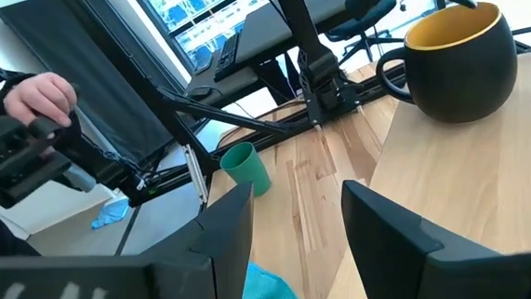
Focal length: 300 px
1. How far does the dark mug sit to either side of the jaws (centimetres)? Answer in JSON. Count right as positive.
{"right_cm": 16}
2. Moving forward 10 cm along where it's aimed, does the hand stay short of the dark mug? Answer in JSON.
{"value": true}
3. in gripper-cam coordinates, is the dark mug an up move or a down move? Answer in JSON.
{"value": "up"}
